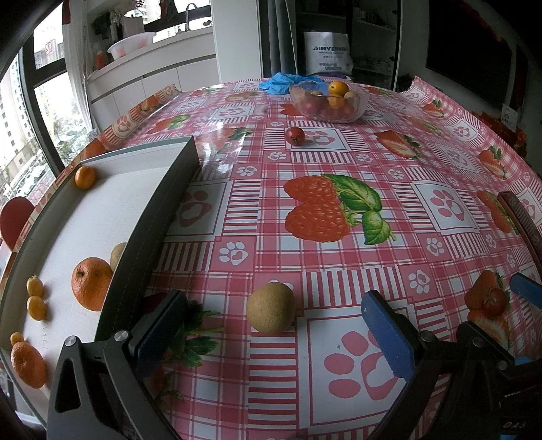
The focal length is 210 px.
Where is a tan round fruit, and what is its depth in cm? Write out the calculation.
Pixel: (271, 304)
Endpoints: (246, 308), (295, 308)
Size in pixels = 295 - 246 = 49 px
True size ≈ 2.4 cm
Depth = focal length × true size / size in pixels = 210 × 2.4 / 49 = 10.3 cm
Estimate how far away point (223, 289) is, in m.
0.123
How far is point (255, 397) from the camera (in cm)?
8.2
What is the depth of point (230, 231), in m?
0.151
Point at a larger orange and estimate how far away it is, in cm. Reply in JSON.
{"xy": [97, 277], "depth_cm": 9.5}
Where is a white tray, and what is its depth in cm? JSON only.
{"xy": [134, 174], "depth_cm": 21.2}
